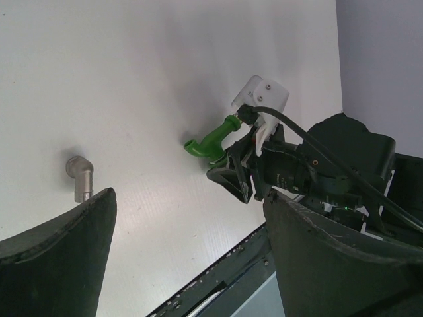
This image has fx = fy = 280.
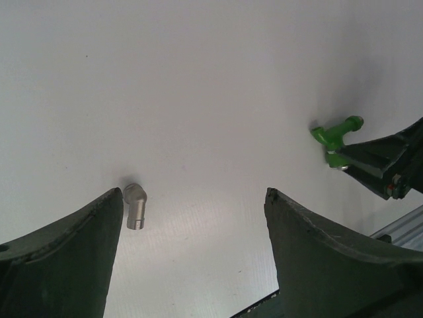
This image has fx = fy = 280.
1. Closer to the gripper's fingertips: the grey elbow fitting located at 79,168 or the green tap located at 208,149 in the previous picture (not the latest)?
the grey elbow fitting
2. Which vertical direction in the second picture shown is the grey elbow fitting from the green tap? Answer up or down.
down
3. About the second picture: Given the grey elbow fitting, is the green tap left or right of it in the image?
right
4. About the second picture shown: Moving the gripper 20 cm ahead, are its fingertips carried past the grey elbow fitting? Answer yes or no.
yes
